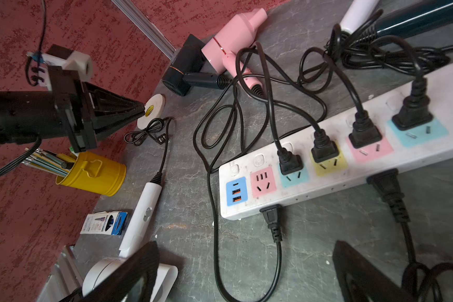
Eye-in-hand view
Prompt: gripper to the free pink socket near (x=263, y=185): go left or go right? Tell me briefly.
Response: Right!

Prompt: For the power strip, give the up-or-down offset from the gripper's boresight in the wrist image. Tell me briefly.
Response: Shift 1.9 cm up to line up.

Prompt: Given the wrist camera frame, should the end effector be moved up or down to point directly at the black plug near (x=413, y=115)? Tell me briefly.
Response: Up, in the camera frame.

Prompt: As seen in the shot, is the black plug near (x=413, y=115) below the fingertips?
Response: No.

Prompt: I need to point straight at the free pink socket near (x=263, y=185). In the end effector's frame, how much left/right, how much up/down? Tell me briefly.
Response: Move 2.2 cm to the right and 5.1 cm down.

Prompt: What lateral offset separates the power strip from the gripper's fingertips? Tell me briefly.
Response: About 15.7 cm to the right, I think.

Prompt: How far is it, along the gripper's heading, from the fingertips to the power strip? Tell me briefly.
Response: The power strip is 9.1 cm ahead.

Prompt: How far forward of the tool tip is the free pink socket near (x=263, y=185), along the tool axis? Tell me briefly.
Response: 12.7 cm forward.

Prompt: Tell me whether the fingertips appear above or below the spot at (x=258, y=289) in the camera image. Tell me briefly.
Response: In the camera image, the fingertips are above the spot at (x=258, y=289).

